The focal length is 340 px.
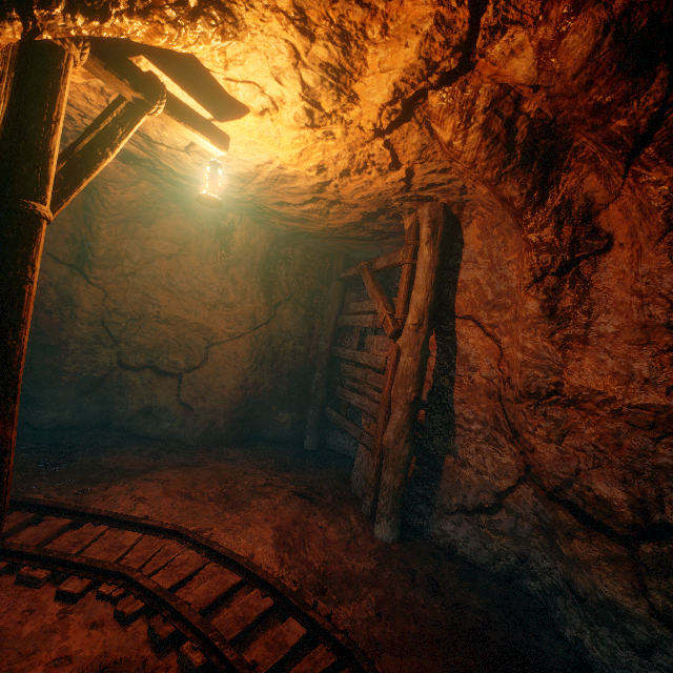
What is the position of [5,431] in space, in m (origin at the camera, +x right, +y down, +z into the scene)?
(-2.01, 0.58, 2.04)

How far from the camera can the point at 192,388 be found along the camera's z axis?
6902mm

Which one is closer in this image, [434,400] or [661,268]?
[661,268]

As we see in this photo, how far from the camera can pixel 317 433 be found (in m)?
7.66

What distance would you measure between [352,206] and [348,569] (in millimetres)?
4856

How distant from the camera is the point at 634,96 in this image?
2012 mm

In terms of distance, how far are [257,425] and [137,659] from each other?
530 centimetres

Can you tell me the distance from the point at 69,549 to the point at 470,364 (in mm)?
4810

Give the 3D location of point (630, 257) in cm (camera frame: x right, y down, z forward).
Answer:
(237, -64, 272)

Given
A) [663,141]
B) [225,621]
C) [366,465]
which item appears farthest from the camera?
[366,465]

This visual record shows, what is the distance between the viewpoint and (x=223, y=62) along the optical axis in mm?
2682

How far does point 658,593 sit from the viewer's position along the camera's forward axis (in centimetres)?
260

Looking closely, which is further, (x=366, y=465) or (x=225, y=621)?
(x=366, y=465)

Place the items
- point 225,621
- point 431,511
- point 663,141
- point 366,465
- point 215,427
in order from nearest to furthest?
point 663,141 < point 225,621 < point 431,511 < point 366,465 < point 215,427

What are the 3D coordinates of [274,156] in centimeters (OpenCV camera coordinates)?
(-69, -201, 376)

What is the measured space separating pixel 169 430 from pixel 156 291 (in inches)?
109

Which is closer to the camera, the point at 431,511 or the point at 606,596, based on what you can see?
the point at 606,596

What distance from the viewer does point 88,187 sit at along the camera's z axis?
5.39 meters

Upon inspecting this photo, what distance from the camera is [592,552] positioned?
301cm

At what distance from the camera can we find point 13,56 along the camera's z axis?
1849mm

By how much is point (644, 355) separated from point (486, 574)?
10.2 ft

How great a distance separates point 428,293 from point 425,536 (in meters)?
3.35

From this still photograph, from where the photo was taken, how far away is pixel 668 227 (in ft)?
7.71
